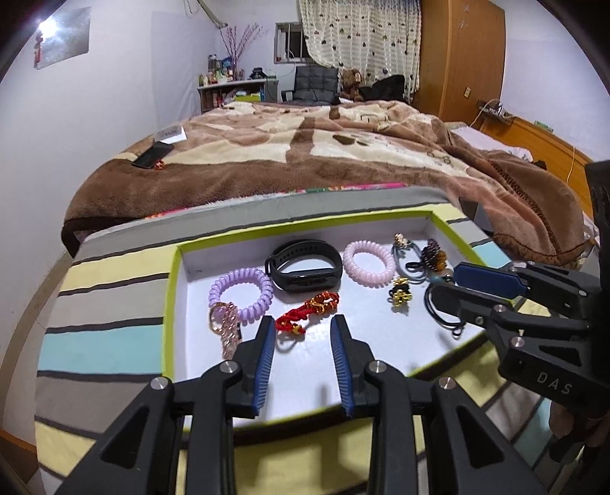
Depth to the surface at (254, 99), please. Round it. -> Approximately 1.81 meters.
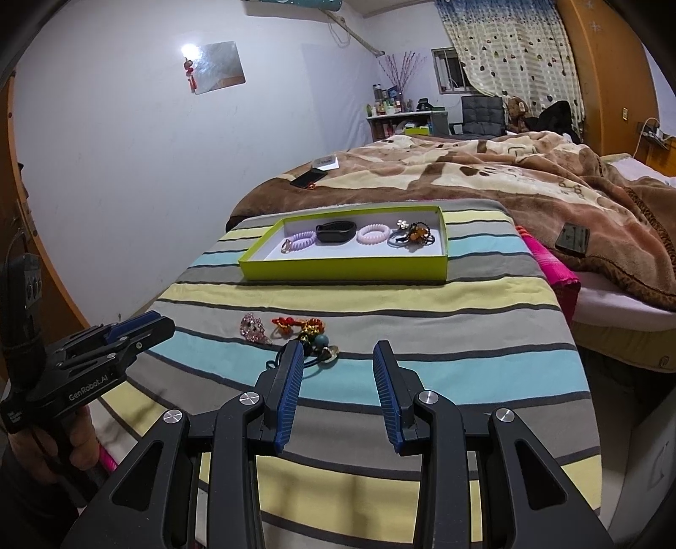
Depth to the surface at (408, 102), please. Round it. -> Approximately 2.26 meters.
